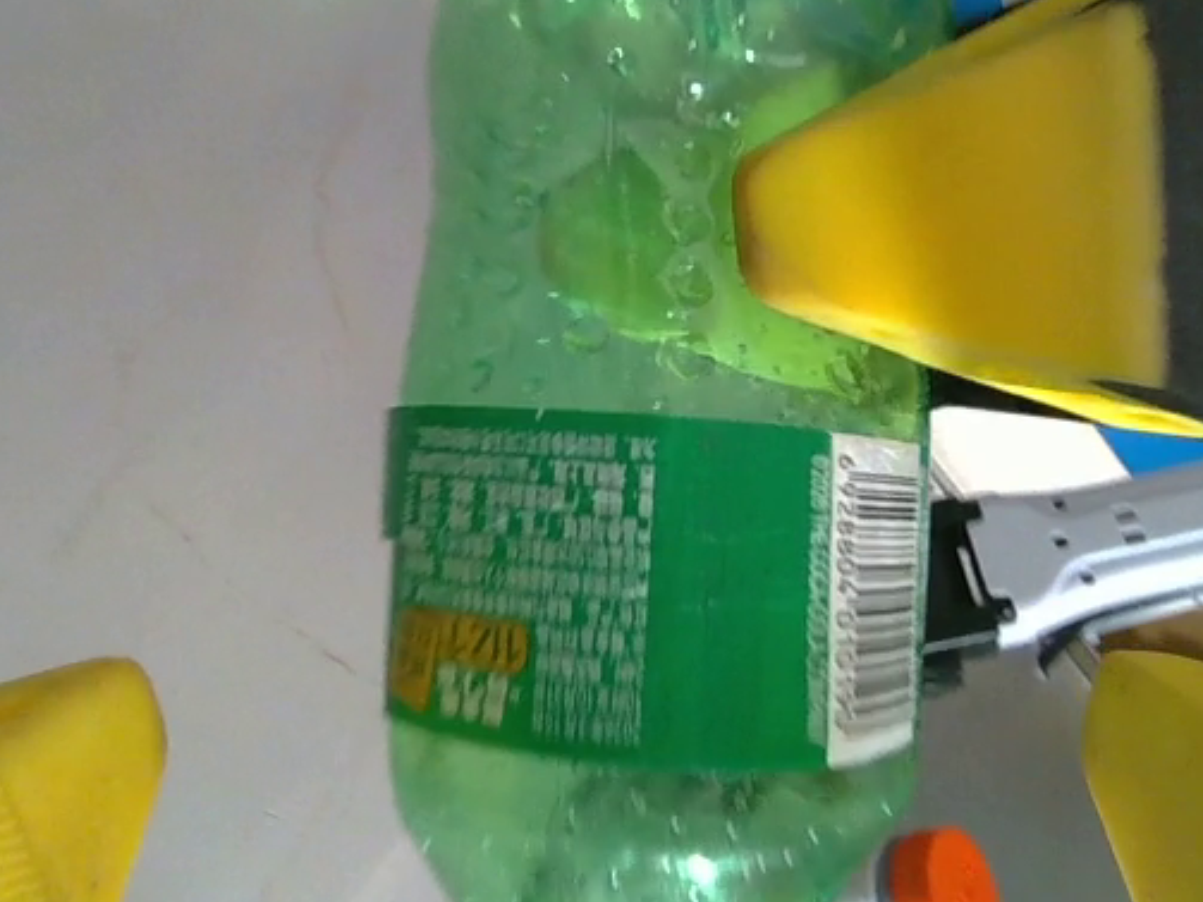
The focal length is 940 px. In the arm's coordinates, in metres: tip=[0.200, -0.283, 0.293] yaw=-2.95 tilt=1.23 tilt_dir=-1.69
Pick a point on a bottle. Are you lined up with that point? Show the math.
Bottle: pixel (651, 575)
Going straight down, the gripper lands at: (619, 705)
Gap right in the picture ≈ -0.008 m, ignoring height (the point only appears right of the landing spot because of the viewpoint)
Gap up in the picture ≈ 0.007 m
Picture right, in the arm's axes = (cos(yaw), sin(yaw)) = (cos(-2.95), sin(-2.95)) = (-0.982, -0.190)
Picture up, in the arm's axes = (-sin(yaw), cos(yaw)) = (0.190, -0.982)
Move = gap right * picture right + gap up * picture up = -0.008 * (-0.982, -0.190) + 0.007 * (0.190, -0.982) = (0.009, -0.005) m
Goal = tip + move = (0.200, -0.283) + (0.009, -0.005) = (0.209, -0.288) m
Distance to move = sqrt(0.009^2 + (-0.005)^2) = 0.010 m
Lined up (within 0.02 m)? 0.010 < 0.02, so yes
